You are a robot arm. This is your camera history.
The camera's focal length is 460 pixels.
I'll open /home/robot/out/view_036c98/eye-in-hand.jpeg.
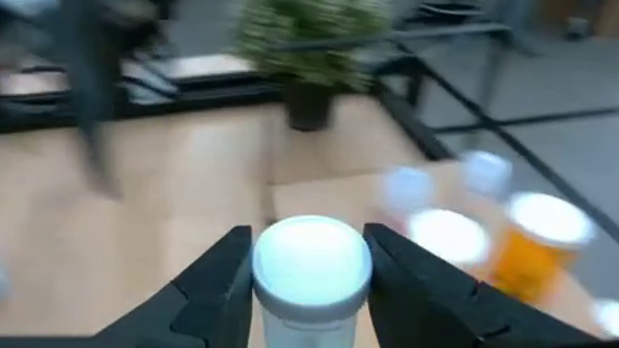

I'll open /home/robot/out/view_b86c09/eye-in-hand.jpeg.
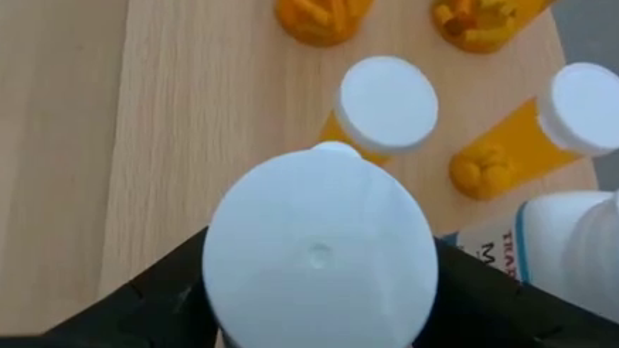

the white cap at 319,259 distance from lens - 3.1 in
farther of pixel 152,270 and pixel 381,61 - Pixel 381,61
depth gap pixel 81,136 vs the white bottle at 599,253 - 4.2 in
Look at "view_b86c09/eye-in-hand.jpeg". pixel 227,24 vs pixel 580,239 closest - Pixel 580,239
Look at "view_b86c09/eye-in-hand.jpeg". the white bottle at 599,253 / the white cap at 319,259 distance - 2.4 in
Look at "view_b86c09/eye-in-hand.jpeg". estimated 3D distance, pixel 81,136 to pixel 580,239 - 7.8 in
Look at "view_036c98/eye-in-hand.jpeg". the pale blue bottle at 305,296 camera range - 3.7 in
